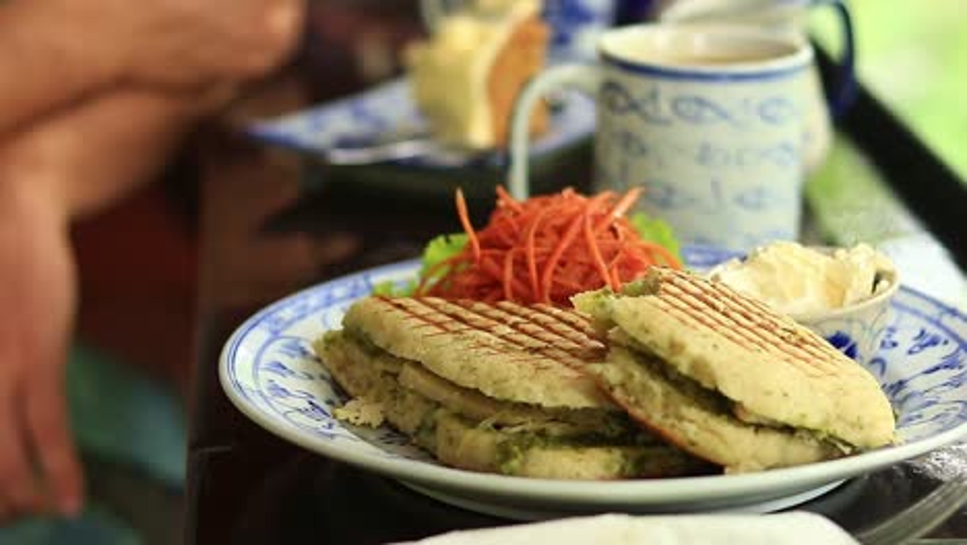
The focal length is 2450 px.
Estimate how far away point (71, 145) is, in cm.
129.5
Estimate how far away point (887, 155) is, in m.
1.175
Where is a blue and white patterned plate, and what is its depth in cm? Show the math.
Pixel: (408, 120)
Endpoints: (251, 129), (594, 129)
Size in pixels = 594 − 251 = 343 px
Real size ≈ 17.5 cm
Distance from the camera = focal length × real size / size in pixels = 2450 × 17.5 / 343 = 125.0 cm
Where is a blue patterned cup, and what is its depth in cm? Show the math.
Pixel: (693, 126)
Endpoints: (534, 79), (802, 159)
Size in pixels = √((802 − 534)² + (159 − 79)²) = 280 px
Real size ≈ 11.4 cm
Distance from the camera = focal length × real size / size in pixels = 2450 × 11.4 / 280 = 99.8 cm
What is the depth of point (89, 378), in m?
1.379
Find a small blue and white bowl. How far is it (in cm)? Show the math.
Pixel: (848, 318)
Endpoints: (709, 275), (889, 321)
Size in pixels = √((889 − 709)² + (321 − 275)²) = 186 px
Real size ≈ 6.2 cm
Distance from the camera = focal length × real size / size in pixels = 2450 × 6.2 / 186 = 81.7 cm
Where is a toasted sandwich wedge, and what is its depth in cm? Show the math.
Pixel: (492, 387)
Endpoints: (327, 333), (707, 465)
Size in pixels = √((707 − 327)² + (465 − 333)²) = 402 px
Real size ≈ 12.4 cm
Distance from the camera = focal length × real size / size in pixels = 2450 × 12.4 / 402 = 75.6 cm
